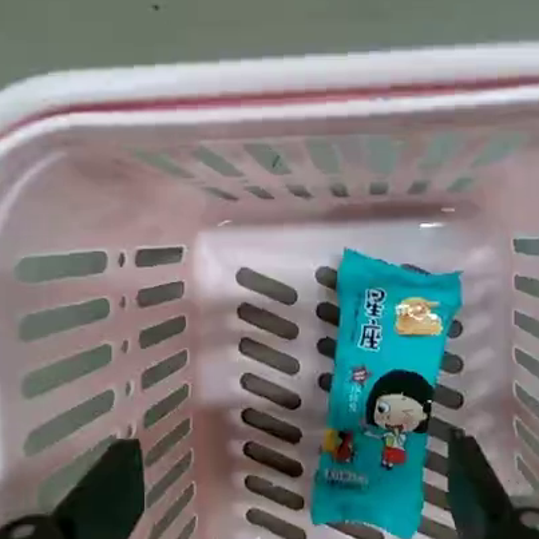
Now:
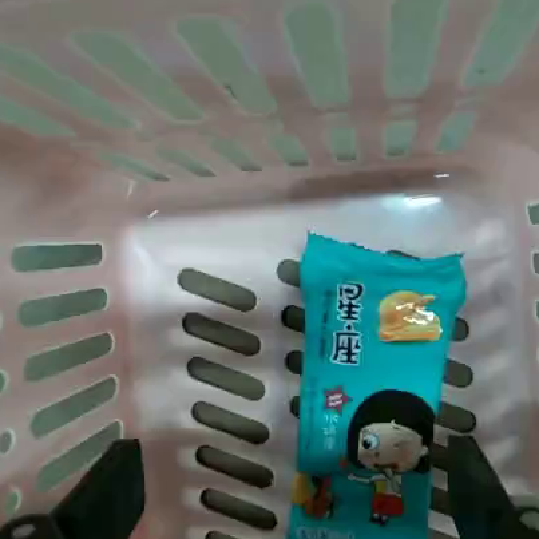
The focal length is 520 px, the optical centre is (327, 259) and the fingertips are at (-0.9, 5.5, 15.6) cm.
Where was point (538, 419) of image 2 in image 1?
[511, 399]
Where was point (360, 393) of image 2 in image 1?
[378, 372]
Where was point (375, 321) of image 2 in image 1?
[392, 319]
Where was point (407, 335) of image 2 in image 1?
[416, 330]
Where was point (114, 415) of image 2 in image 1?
[185, 379]
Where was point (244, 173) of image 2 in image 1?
[297, 198]
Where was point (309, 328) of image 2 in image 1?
[343, 321]
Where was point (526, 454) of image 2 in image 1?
[501, 427]
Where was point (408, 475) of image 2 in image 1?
[410, 434]
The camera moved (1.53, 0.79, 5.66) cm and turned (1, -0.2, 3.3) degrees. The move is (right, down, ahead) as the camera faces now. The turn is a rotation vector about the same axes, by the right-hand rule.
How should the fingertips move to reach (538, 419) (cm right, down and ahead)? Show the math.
Match in image 1: (511, 399)
Lens distortion: small
With the camera's turn undone = (511, 399) rotated by (-1, 0.2, -3.3) degrees = (522, 398)
Shift in y = 398 - 419 = -21 px
Pixels from centre = 398 - 259 = 139 px
Depth = (focal length × move down - pixels from centre × move ahead) / shift = (520 × 0.79 - 139 × 5.66) / (-21) = (410.8 - 786.74) / (-21) = -375.94 / (-21) = 17.9 cm
Right of the camera = (x - centre x) × depth / focal length = (538 - 327) × 17.9 / 520 = 7.3 cm
Down from the camera = (y - centre y) × depth / focal length = (419 - 259) × 17.9 / 520 = 5.5 cm
From the fingertips = (right, down, depth) - fingertips = (7.3, 5.5, 17.9) - (-0.9, 5.5, 15.6) = (8.2, 0.0, 2.3) cm
Between the fingers? no
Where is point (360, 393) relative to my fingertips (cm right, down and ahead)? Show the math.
Match in image 1: (378, 372)
Lens distortion: small
With the camera's turn undone = (378, 372) rotated by (-1, 0.2, -3.3) degrees = (387, 378)
Shift in x = 387 - 360 = 27 px
Pixels from centre = 387 - 327 = 60 px
Depth = (focal length × move right - pixels from centre × move ahead) / shift = (520 × 1.53 - 60 × 5.66) / 27 = (795.6 - 339.6) / 27 = 456 / 27 = 16.9 cm
Right of the camera = (x - centre x) × depth / focal length = (360 - 327) × 16.9 / 520 = 1.1 cm
Down from the camera = (y - centre y) × depth / focal length = (393 - 259) × 16.9 / 520 = 4.4 cm
From the fingertips = (right, down, depth) - fingertips = (1.1, 4.4, 16.9) - (-0.9, 5.5, 15.6) = (2.0, -1.1, 1.3) cm
Between the fingers? maybe
